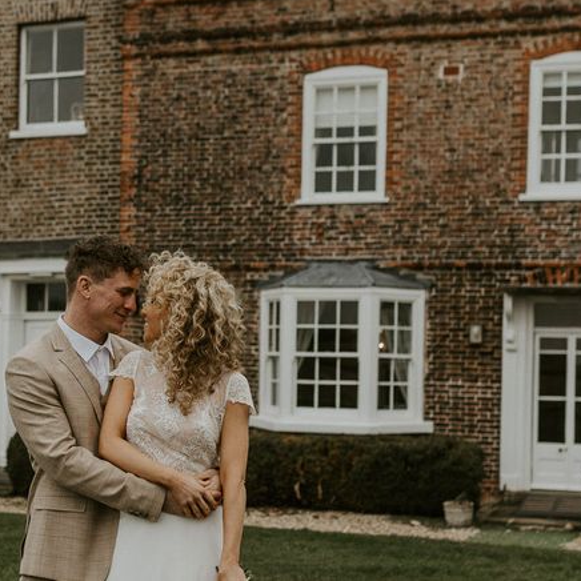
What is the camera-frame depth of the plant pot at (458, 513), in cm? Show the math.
Edges: (443, 512), (475, 512)
Real size across the view ≈ 31.8 cm
Size in pixels = 475 - 443 = 32 px
Focal length ≈ 1680 px
Distance from the camera = focal length * real size / size in pixels = 1680 * 31.8 / 32 = 1669.5 cm
